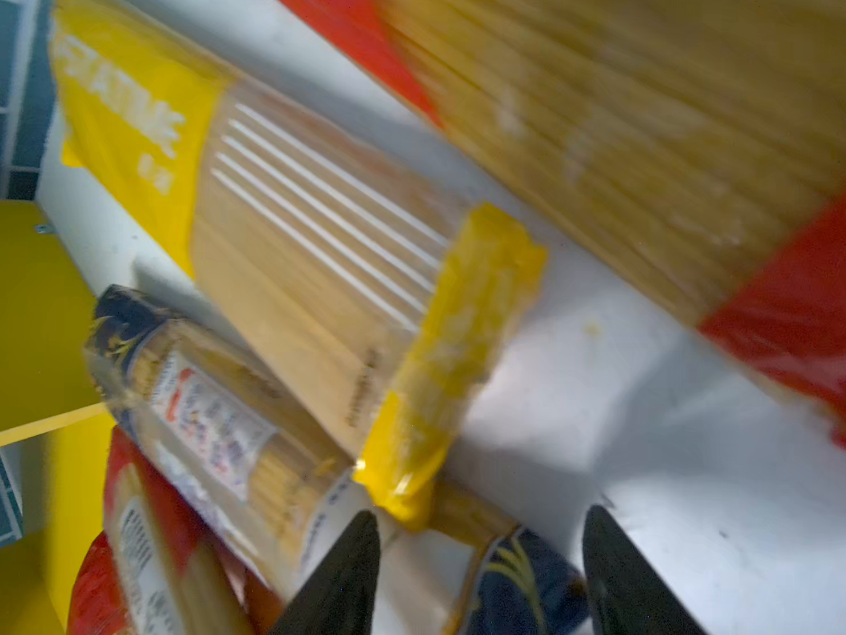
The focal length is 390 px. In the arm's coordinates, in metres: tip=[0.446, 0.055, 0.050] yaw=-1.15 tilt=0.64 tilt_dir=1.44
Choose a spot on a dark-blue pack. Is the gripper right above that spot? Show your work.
Dark-blue pack: pixel (523, 594)
Spot straight below the gripper: (525, 464)
Gap right in the picture ≈ 0.012 m
Gap up in the picture ≈ -0.014 m
Picture right, in the arm's axes = (cos(yaw), sin(yaw)) = (cos(-1.15), sin(-1.15)) = (0.408, -0.913)
Picture up, in the arm's axes = (-sin(yaw), cos(yaw)) = (0.913, 0.408)
Move = gap right · picture right + gap up · picture up = 0.012 · (0.408, -0.913) + (-0.014) · (0.913, 0.408) = (-0.008, -0.017) m
Target = tip + move = (0.446, 0.055) + (-0.008, -0.017) = (0.438, 0.038) m
Length of the move = √((-0.008)² + (-0.017)²) = 0.019 m
Lined up (within 0.02 m)? 0.019 < 0.02, so yes
